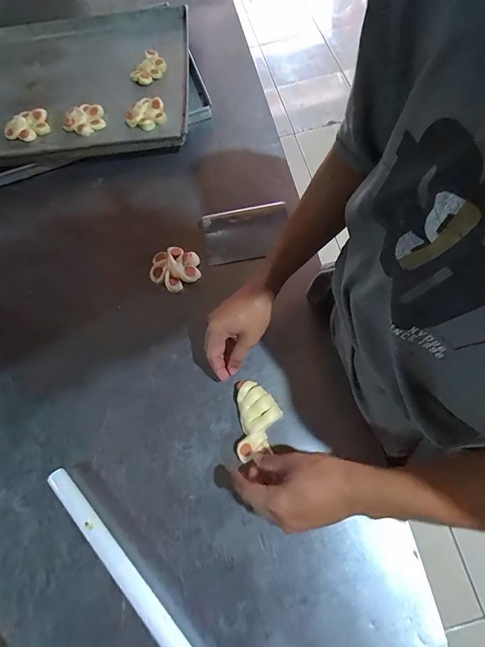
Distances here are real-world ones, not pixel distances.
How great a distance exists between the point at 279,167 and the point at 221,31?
50.8 cm

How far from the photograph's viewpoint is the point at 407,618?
430 millimetres

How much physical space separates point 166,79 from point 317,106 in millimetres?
1401

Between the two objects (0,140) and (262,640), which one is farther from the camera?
(0,140)

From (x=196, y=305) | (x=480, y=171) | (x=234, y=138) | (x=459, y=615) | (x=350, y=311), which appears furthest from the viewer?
(x=459, y=615)

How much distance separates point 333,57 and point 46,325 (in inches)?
88.75

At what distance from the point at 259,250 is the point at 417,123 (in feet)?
1.240

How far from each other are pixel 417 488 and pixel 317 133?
181.0 cm

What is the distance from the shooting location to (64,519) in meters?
0.524

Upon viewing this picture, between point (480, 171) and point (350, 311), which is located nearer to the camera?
point (480, 171)

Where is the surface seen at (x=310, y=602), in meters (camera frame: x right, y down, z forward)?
(0.081, 0.311, 0.440)

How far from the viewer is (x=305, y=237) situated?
0.440 meters

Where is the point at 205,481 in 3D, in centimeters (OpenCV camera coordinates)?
(-4.6, 20.4, 50.2)

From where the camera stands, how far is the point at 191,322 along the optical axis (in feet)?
1.925

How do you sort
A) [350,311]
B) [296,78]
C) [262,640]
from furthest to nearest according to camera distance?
[296,78]
[262,640]
[350,311]

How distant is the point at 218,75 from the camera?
75.3 centimetres

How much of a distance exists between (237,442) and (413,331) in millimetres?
297

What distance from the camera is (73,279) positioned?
68.8 cm

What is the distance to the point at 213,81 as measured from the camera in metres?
0.738

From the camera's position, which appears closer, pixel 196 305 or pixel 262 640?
pixel 262 640

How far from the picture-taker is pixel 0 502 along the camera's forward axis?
537 millimetres

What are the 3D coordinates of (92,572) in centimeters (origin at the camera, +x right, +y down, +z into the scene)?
(-18.5, 30.4, 50.2)

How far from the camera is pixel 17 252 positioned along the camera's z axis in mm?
641
